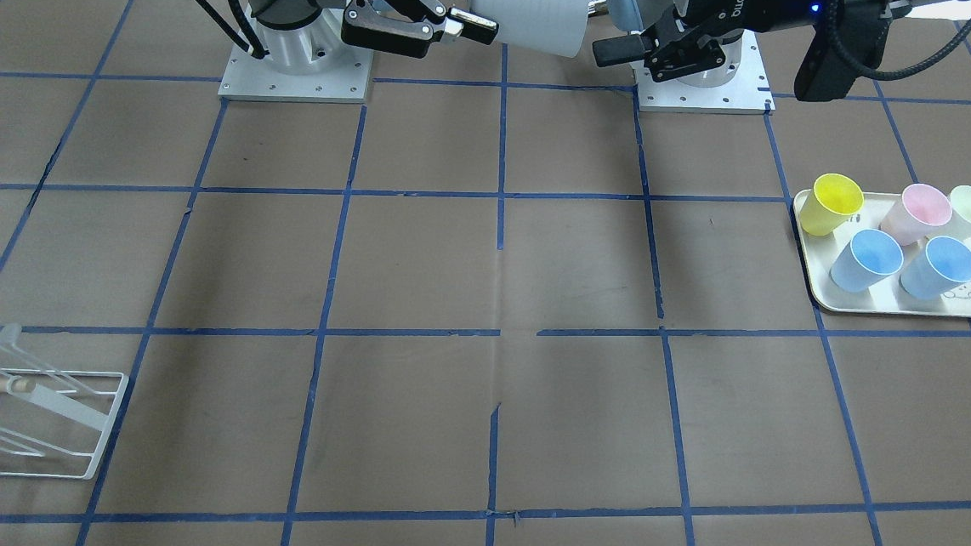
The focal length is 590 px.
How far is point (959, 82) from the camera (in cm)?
114.7
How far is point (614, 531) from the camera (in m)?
0.728
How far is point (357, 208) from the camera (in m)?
0.946
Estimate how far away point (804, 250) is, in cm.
93.8
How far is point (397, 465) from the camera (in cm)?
75.6
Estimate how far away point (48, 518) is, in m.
0.704
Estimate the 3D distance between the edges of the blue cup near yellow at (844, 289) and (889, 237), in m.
0.099
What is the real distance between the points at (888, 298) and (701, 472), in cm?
41.1
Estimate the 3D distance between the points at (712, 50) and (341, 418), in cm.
63.7
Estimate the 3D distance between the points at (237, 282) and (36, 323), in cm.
26.9
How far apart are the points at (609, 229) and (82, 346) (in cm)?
76.5
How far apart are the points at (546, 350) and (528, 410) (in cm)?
8.6
